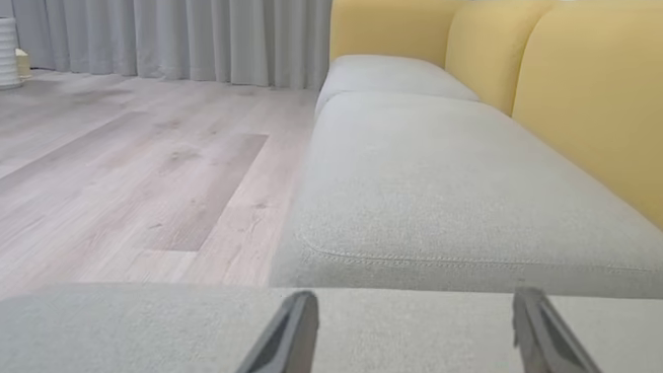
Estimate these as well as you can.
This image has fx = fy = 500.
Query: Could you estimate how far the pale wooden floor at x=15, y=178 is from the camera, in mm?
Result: It's roughly 1764 mm from the lens.
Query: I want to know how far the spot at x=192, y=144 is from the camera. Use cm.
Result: Looks like 226.9 cm.
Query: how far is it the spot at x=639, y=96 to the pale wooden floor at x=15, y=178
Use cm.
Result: It comes to 181.7 cm.
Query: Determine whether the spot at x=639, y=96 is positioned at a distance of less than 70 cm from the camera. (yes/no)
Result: No.
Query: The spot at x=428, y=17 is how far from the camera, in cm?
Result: Close to 274.6 cm.
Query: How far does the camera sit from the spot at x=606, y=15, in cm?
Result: 108.0 cm or so.
